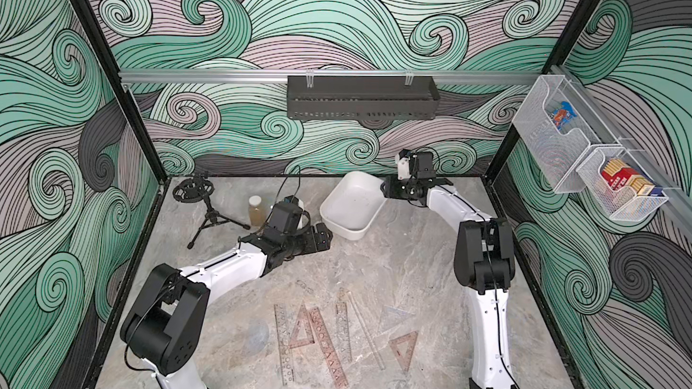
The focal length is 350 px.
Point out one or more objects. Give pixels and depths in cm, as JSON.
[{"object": "blue packet in bin", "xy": [566, 111], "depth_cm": 85.1}, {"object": "blue clear protractor", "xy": [258, 333], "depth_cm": 88.3}, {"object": "red card boxes", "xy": [617, 173], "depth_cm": 67.8}]
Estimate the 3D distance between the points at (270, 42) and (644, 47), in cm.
83.0
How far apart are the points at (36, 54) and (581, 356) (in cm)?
142.4
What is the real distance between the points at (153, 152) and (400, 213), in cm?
86.0
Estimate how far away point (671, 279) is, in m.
0.656
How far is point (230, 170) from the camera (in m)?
1.262
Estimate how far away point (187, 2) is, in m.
0.845
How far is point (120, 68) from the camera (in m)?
0.962
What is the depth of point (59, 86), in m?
0.779
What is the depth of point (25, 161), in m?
0.680
